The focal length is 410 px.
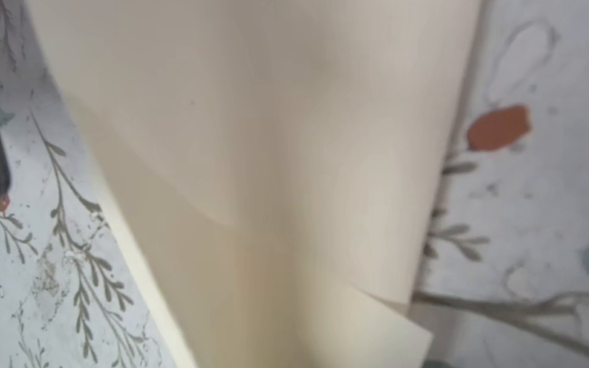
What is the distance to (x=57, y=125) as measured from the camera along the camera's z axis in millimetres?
130

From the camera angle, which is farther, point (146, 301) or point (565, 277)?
point (146, 301)

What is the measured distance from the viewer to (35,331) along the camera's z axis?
0.145m

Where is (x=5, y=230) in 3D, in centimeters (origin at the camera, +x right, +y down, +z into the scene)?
(-11.7, 1.7, 15.1)

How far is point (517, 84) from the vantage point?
72 mm

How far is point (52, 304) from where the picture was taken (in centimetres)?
13.9

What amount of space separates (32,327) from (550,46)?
0.582 ft

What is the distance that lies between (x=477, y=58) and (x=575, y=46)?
1.3cm

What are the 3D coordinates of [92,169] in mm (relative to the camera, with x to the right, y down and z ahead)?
(-64, -4, 122)

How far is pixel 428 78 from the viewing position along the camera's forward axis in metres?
0.077

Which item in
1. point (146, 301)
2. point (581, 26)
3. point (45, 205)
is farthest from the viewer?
point (45, 205)

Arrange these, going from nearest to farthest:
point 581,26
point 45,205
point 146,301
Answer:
point 581,26 < point 146,301 < point 45,205

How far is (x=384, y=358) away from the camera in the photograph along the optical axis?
82 mm

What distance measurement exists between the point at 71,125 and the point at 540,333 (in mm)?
133

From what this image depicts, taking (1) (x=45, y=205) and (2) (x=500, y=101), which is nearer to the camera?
(2) (x=500, y=101)

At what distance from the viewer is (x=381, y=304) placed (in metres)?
0.082

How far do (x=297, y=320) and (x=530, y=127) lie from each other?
2.19 inches

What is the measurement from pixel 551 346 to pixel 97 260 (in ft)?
0.394

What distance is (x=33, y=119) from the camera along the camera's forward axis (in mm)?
137

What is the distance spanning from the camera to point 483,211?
75 mm

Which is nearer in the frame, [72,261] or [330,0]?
[330,0]

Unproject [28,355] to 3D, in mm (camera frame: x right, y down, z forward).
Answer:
(-108, 65, 149)
